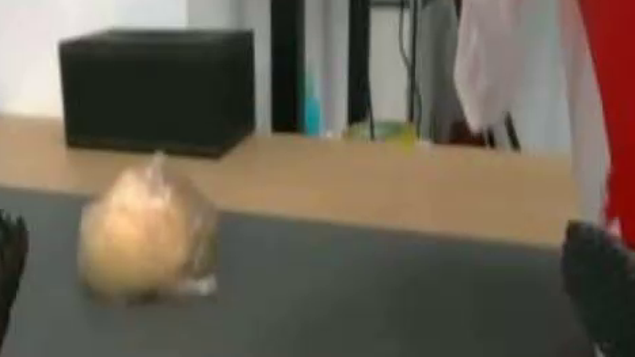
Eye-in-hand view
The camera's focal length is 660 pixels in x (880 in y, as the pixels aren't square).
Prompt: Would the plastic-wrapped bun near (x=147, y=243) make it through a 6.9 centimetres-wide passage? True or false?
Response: False

